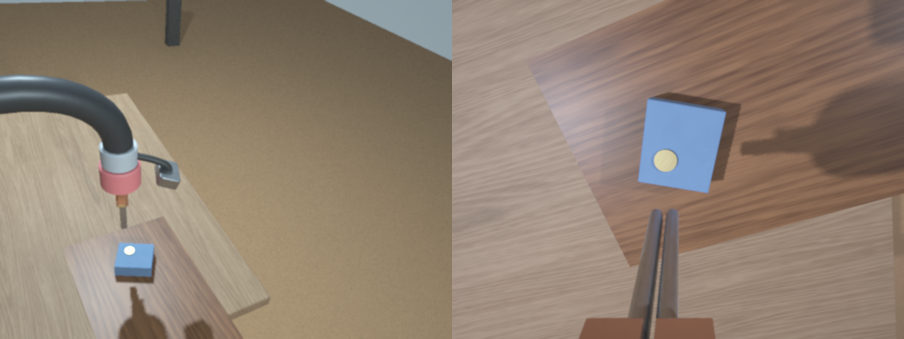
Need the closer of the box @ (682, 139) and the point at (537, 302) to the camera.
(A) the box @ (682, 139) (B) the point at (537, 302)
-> A
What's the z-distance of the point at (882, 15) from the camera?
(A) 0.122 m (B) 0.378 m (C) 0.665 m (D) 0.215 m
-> D
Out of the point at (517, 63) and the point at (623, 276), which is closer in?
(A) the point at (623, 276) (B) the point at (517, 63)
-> B
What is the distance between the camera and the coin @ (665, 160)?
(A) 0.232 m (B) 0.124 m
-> A
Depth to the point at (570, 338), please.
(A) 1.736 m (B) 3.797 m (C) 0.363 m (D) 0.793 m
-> C
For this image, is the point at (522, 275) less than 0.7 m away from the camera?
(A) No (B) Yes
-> B
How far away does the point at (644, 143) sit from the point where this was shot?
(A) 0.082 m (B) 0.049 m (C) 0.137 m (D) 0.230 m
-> D
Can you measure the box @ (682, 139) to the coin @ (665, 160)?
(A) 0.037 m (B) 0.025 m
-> B
